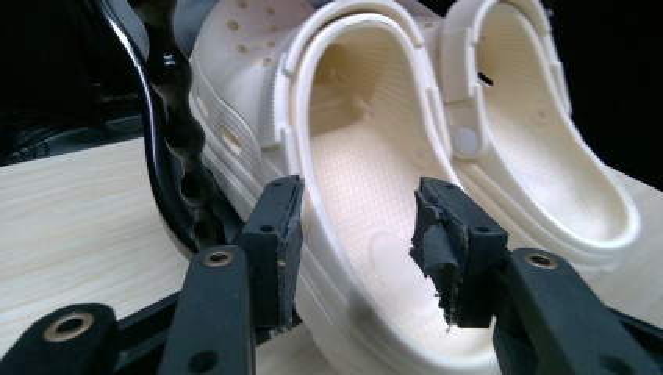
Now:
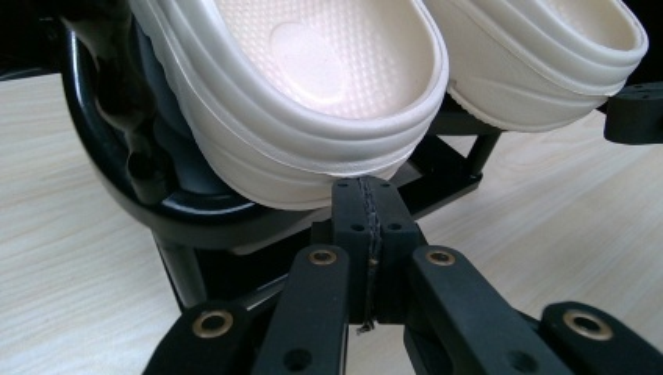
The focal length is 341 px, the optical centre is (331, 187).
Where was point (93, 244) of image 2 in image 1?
[148, 285]
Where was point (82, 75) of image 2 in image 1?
[161, 164]
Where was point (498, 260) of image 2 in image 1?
hidden
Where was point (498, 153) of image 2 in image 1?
hidden
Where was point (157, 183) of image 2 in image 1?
[212, 239]
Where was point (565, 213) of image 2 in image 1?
hidden
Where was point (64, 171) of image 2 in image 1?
[125, 225]
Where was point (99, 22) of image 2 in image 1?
[188, 147]
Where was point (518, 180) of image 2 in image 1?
hidden
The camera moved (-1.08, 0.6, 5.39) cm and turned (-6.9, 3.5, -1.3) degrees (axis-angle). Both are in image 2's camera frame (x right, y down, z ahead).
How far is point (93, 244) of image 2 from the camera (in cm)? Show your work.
Match in image 1: (148, 285)
Lens distortion: small
With the camera's turn undone = (148, 285) rotated by (6.9, -3.5, 1.3) degrees = (124, 240)
Shift in x = 124 - 93 = 31 px
Pixels from centre = 124 - 331 = -207 px
Depth = (focal length × move right - pixels from centre × move ahead) / shift = (341 × (-1.08) - (-207) × 5.39) / 31 = (-368.28 - (-1115.73)) / 31 = 747.45 / 31 = 24.1 cm
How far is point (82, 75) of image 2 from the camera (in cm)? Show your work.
Match in image 1: (161, 164)
Lens distortion: small
With the camera's turn undone = (161, 164) rotated by (6.9, -3.5, 1.3) degrees = (132, 116)
Shift in x = 132 - 82 = 50 px
Pixels from centre = 132 - 331 = -199 px
Depth = (focal length × move right - pixels from centre × move ahead) / shift = (341 × (-1.08) - (-199) × 5.39) / 50 = (-368.28 - (-1072.61)) / 50 = 704.33 / 50 = 14.1 cm
